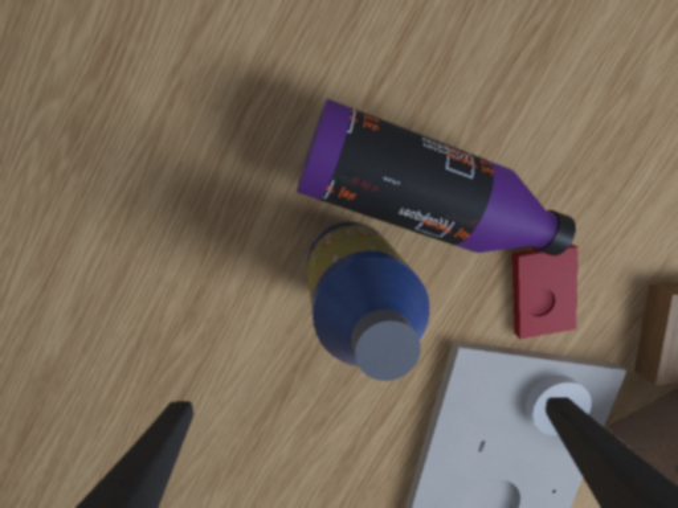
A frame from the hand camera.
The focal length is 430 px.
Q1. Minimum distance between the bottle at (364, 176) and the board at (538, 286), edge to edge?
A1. 1.3cm.

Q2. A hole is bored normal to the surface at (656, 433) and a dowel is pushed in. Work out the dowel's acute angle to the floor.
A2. 0°.

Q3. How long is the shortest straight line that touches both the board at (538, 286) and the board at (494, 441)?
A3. 1.3cm.

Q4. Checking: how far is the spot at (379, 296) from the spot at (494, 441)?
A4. 23.8cm.

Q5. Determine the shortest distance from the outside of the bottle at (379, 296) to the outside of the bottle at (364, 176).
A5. 0.9cm.

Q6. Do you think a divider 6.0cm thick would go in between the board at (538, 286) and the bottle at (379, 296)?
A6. Yes.

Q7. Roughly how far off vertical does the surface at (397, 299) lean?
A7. 36°.

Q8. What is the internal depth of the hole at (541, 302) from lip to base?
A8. 0.3cm.

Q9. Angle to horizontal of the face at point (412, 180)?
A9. 3°.

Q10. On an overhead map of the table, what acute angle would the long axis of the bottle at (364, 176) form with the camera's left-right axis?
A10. 20°.

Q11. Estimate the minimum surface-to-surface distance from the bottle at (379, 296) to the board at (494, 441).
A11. 7.7cm.

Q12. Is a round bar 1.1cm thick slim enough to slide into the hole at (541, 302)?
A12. Yes.

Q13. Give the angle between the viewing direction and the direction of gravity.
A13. 17°.

